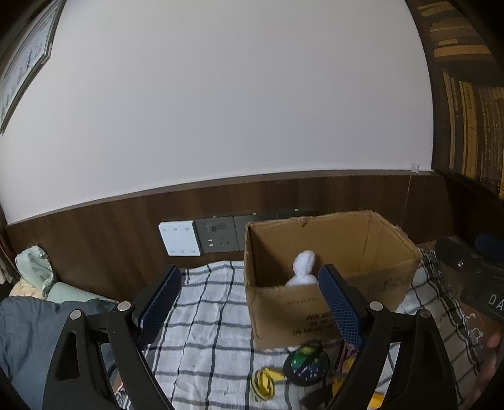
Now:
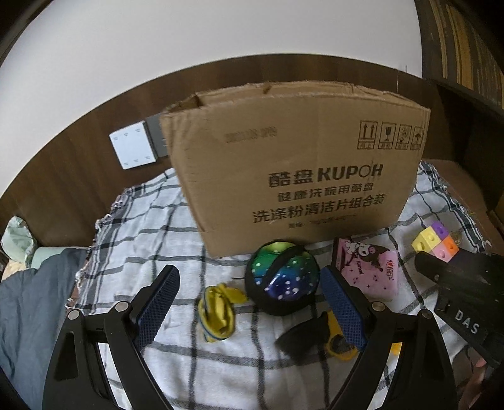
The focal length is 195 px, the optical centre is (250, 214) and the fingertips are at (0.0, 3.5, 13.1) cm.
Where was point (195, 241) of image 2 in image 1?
[244, 336]
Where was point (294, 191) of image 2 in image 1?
[320, 321]
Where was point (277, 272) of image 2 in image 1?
[305, 366]
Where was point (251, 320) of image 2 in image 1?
[284, 389]
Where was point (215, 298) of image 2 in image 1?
[262, 376]
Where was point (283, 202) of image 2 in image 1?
[312, 325]
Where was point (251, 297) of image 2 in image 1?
[286, 376]
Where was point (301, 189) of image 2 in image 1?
[324, 319]
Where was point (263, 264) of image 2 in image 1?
[298, 362]
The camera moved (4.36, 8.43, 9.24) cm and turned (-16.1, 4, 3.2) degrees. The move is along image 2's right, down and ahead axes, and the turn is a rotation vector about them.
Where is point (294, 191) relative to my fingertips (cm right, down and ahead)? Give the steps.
Match in image 1: (320, 321)
Lens distortion: too large to triangulate
Depth ≈ 14.9 cm
Right of the camera = (x − centre x) × depth / focal length = (294 − 250) × 14.9 / 195 = 3.4 cm
Down from the camera = (y − centre y) × depth / focal length = (191 − 214) × 14.9 / 195 = -1.8 cm
Offset = (right, down, depth) − fingertips = (3.4, -1.8, 14.9) − (0.0, 3.5, 13.1) = (3.4, -5.3, 1.8) cm
Between the fingers? no
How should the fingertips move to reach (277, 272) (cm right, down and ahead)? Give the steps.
Match in image 1: (305, 366)
Lens distortion: too large to triangulate
Depth ≈ 13.0 cm
Right of the camera ≈ 1.9 cm
Down from the camera ≈ 4.0 cm
Offset = (right, down, depth) − fingertips = (1.9, 4.0, 13.0) − (0.0, 3.5, 13.1) = (1.9, 0.5, -0.1) cm
Between the fingers? yes
